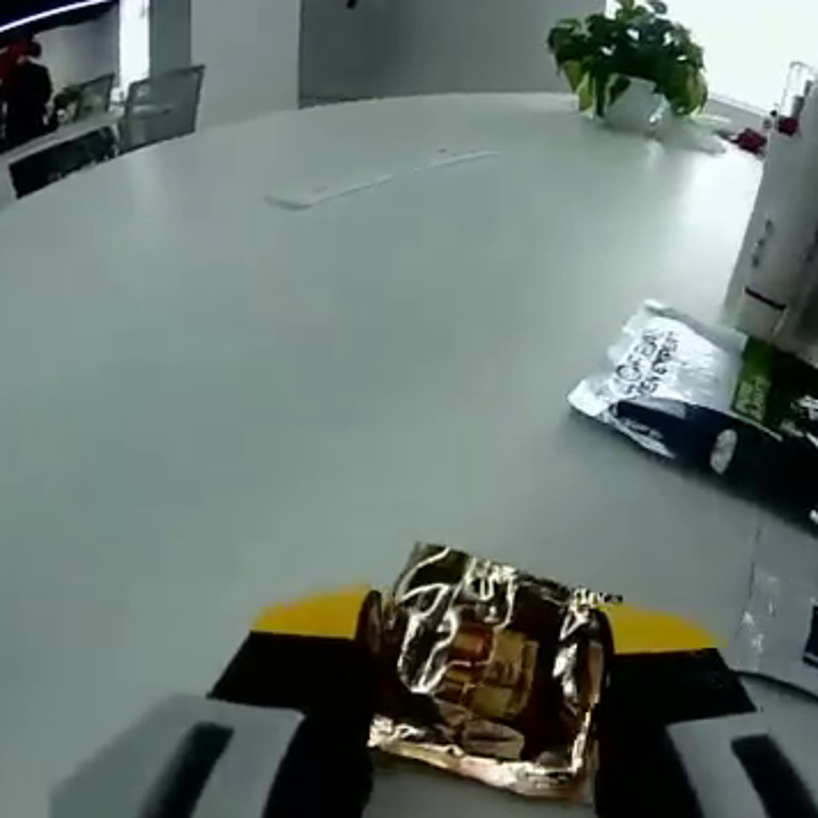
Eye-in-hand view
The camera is 0.125 metres above the table.
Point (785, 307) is 0.033 metres above the table.
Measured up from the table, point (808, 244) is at 0.070 metres.
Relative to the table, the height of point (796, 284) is 0.047 metres.
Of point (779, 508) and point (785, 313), point (785, 313) is higher.
